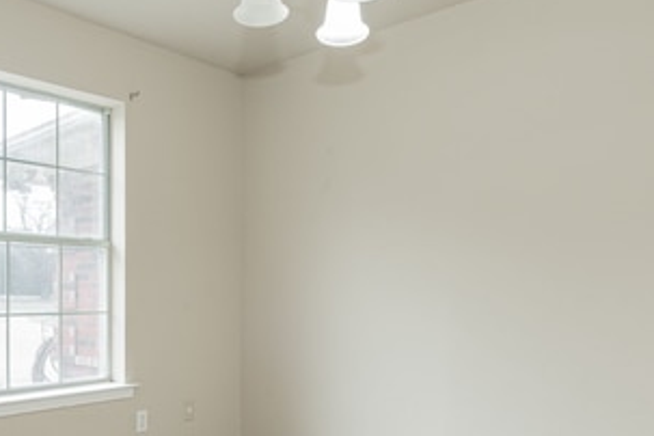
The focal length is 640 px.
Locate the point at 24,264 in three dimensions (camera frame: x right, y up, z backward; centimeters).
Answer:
(-162, -24, -318)

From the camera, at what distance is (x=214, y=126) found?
14.2ft

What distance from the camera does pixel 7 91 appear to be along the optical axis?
3.22 meters

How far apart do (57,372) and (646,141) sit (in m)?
3.11

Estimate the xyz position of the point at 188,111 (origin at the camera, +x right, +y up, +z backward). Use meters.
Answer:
(-0.92, 0.69, -4.15)

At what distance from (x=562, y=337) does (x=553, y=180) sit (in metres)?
0.76

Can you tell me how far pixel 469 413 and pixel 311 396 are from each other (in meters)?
1.03

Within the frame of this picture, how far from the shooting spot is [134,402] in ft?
11.8

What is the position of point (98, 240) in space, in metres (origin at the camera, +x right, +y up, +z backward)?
(-1.36, -0.13, -3.59)

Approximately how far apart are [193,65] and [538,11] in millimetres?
2017

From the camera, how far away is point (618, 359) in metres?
3.12

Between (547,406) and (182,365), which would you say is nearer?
(547,406)

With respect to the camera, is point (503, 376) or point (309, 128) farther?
point (309, 128)

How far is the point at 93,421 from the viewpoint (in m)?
3.33

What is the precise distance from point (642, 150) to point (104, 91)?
2715 millimetres

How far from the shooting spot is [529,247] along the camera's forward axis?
3399 mm

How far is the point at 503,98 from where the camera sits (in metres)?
3.55

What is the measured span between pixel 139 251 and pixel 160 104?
936 millimetres

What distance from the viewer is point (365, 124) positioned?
4007 mm

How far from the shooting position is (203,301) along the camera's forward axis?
415cm
